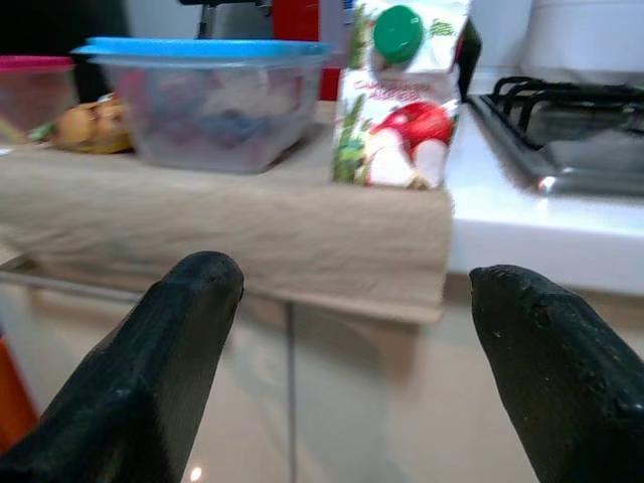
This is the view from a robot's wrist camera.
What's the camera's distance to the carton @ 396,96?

About 24.9cm.

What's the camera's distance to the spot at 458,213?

About 24.3cm.

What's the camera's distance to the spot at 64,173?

About 29.0cm.

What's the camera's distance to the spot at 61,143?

About 32.6cm.

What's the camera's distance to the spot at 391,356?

About 31.4cm.

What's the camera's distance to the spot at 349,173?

About 25.9cm.

